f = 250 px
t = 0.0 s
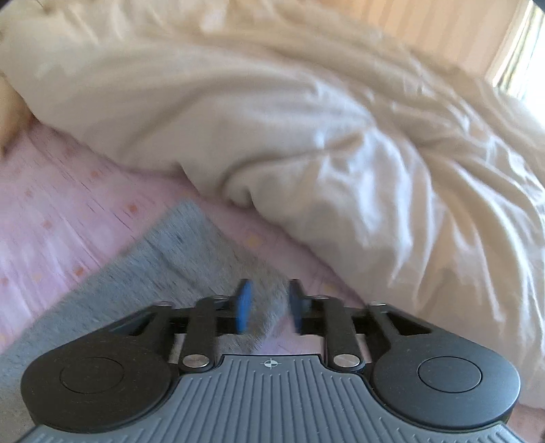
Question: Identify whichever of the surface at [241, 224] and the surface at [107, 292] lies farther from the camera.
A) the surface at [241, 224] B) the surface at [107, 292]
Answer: A

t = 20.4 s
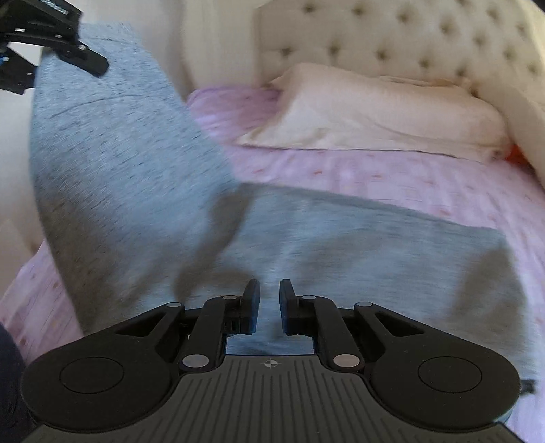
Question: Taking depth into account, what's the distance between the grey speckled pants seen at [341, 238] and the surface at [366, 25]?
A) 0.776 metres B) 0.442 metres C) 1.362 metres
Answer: A

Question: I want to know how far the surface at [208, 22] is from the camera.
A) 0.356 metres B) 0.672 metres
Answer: B

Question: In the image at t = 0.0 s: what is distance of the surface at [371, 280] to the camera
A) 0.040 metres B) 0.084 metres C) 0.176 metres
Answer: C

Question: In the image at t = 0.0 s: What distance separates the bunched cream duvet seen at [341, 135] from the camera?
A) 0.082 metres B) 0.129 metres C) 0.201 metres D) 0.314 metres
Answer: C

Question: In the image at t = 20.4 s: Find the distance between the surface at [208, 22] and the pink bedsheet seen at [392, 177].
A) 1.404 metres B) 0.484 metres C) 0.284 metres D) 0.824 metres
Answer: D

